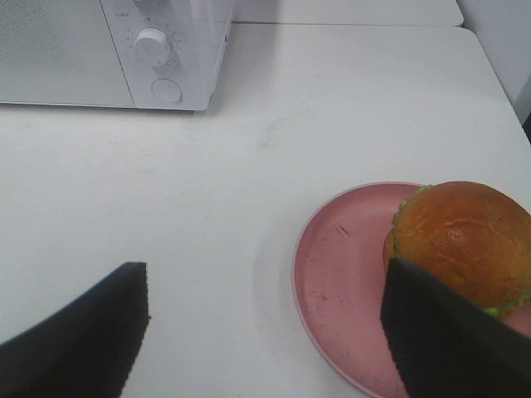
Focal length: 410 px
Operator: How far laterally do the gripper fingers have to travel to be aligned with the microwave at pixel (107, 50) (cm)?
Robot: Left: 16.8 cm.
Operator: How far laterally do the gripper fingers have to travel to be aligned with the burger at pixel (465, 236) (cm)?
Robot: Right: 14.4 cm.
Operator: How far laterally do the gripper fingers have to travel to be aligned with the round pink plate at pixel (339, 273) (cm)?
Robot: Right: 7.3 cm.
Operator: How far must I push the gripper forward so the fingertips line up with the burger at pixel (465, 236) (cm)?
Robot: 15.6 cm.
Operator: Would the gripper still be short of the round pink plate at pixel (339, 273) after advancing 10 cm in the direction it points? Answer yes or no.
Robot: Yes.
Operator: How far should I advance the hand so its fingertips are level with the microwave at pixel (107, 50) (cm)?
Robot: 39.0 cm.
